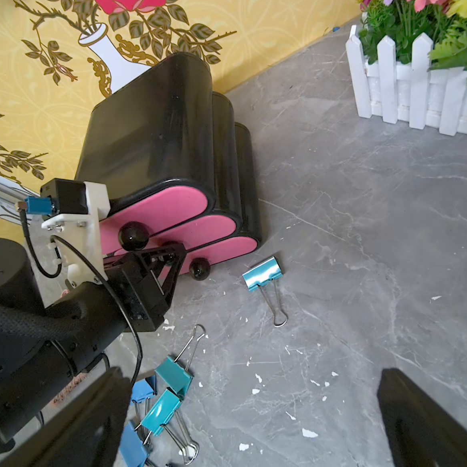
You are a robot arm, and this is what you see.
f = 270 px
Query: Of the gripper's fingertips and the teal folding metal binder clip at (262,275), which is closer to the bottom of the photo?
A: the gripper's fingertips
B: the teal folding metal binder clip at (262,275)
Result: A
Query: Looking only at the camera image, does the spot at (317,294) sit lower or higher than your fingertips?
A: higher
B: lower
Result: A
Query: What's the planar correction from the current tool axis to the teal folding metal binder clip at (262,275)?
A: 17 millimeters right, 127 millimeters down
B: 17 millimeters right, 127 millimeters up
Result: A
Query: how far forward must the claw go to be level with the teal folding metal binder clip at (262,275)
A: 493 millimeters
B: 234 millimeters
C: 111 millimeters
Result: B
